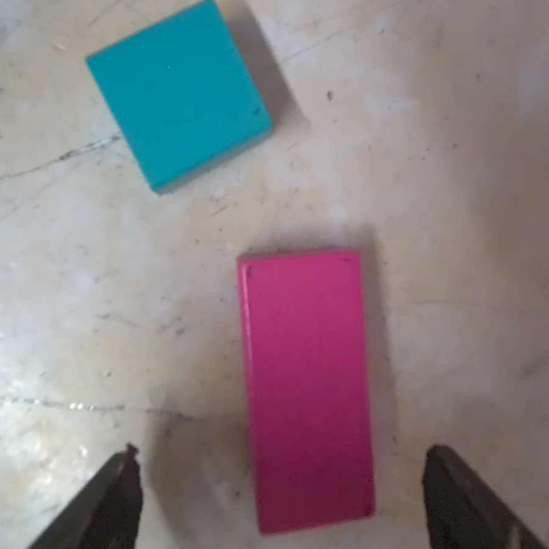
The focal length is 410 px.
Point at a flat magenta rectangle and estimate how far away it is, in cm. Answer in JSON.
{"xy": [307, 389], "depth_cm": 9.5}
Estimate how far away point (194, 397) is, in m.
0.107
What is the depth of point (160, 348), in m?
0.105
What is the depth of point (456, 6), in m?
0.112
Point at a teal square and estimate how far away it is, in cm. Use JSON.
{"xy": [178, 93], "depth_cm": 8.9}
